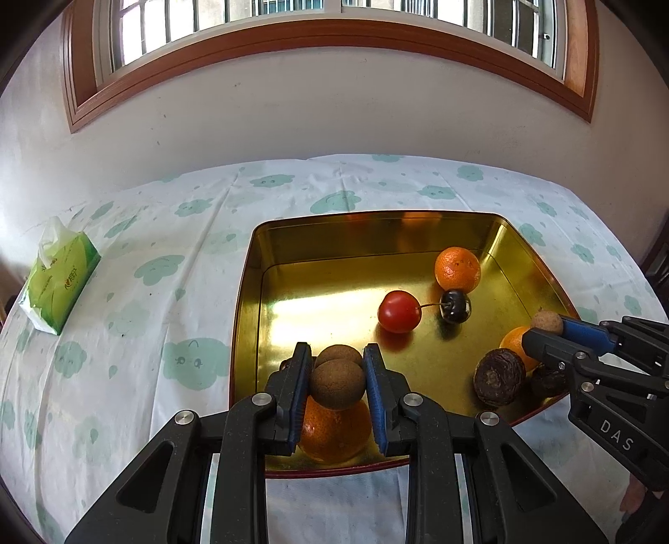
Query: What depth does the camera see point <279, 128> at?
Options: 24.2 cm | 12.4 cm | 47.3 cm
Result: 47.3 cm
Query: Along the camera's viewing axis, how much farther is point <221, 82> than point <335, 268>?
Options: 30.4 cm | 15.1 cm | 7.5 cm | 61.1 cm
Result: 15.1 cm
Query: Which one's nearer, point <303, 488> or point <381, 90>?
Options: point <381, 90> | point <303, 488>
Result: point <303, 488>
Query: From point <381, 90>, how far is point <279, 128>?
Options: 6.9 cm | 3.8 cm | 12.7 cm | 23.4 cm
Result: 23.4 cm
Query: Relative to the camera, is point <164, 444> nearer than point <499, 262>?
Options: Yes | No
Result: Yes
